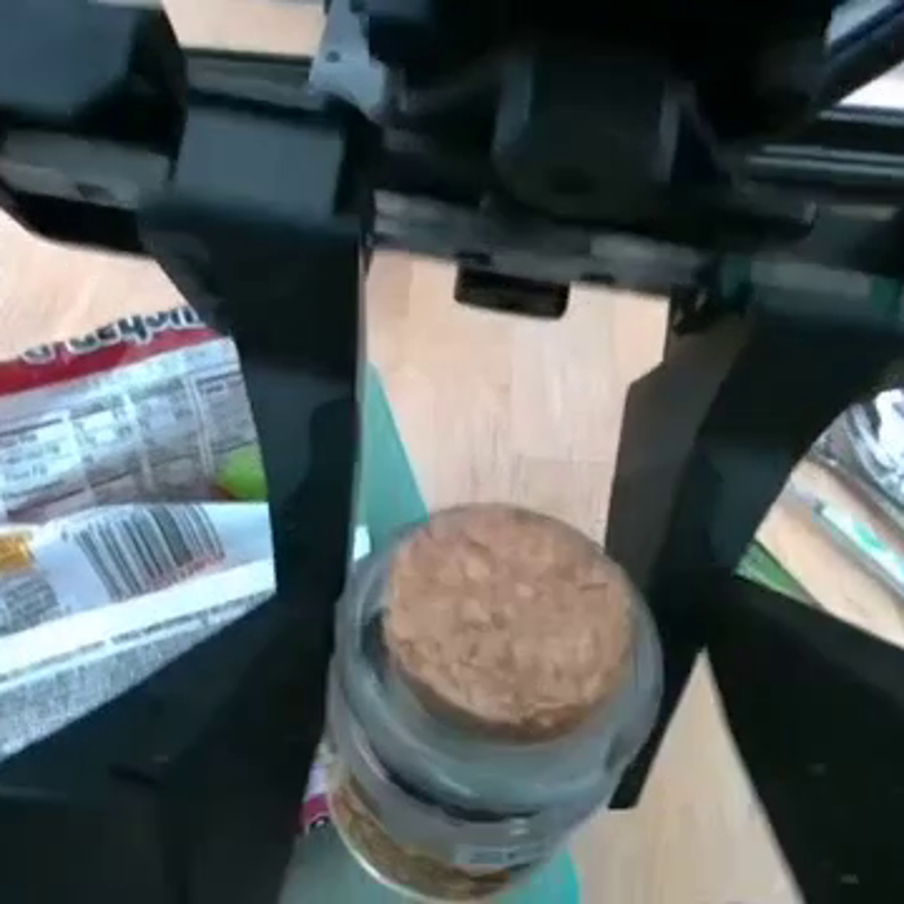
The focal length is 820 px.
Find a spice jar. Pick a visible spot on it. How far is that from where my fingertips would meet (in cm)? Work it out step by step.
Where the fingertips would meet: at (512, 603), depth ~ 11.0 cm
Spice jar: at (498, 666), depth ~ 8.8 cm
Ahead = object depth - fingertip depth = 8.8 - 11.0 = -2.2 cm
Right of the fingertips ~ -0.3 cm
Down from the fingertips ~ 0.3 cm
Total distance = sqrt(ahead**2 + right**2 + down**2) = sqrt((-2.2)**2 + (-0.3)**2 + 0.3**2) = 2.2 cm
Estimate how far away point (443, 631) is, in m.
0.09
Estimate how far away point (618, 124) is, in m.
0.09
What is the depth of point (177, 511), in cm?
20.4
